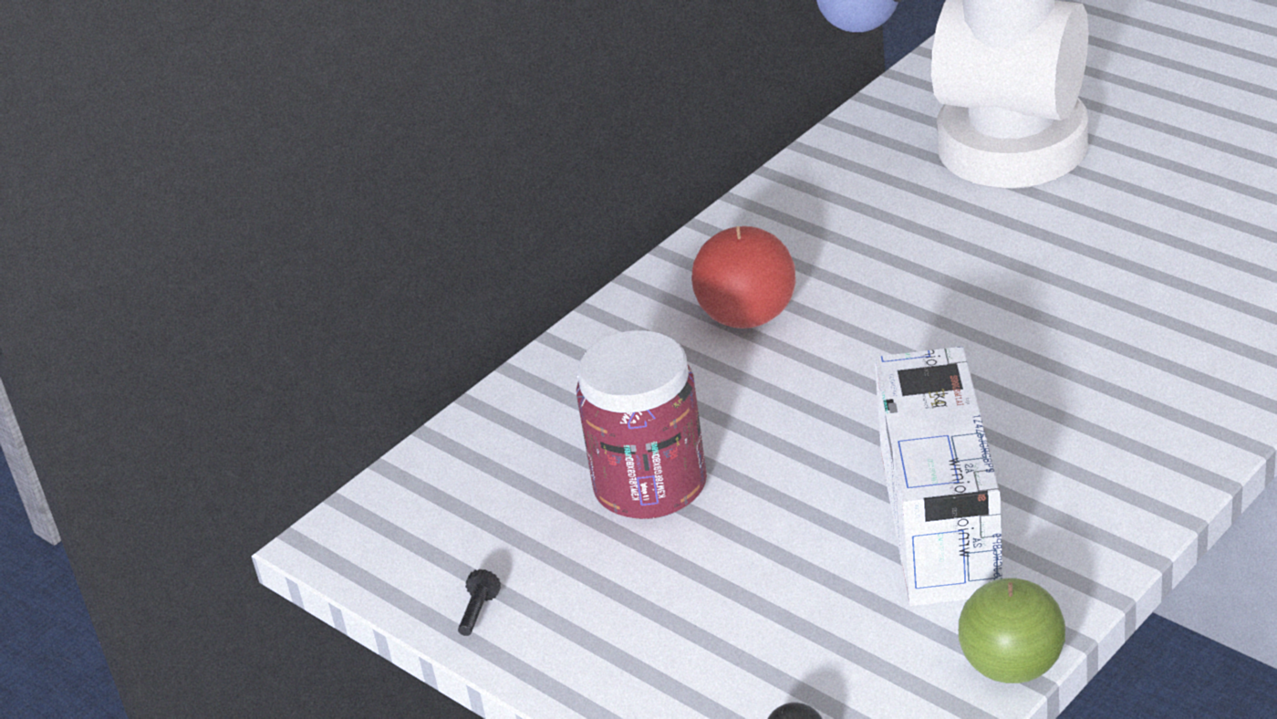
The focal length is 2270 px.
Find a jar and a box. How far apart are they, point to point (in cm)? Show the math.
Jar: pixel (640, 424), depth: about 155.9 cm
Box: pixel (938, 474), depth: about 148.0 cm
Gap across the image: about 19.6 cm
Depth gap = 155.9 - 148.0 = 7.9 cm
Distance = sqrt(gap across the image^2 + depth gap^2) = sqrt(19.6^2 + 7.9^2) = 21.1 cm
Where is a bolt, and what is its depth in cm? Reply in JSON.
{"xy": [479, 592], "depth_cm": 155.8}
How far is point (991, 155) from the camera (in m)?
1.872
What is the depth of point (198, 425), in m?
1.910
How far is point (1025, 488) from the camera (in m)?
1.598
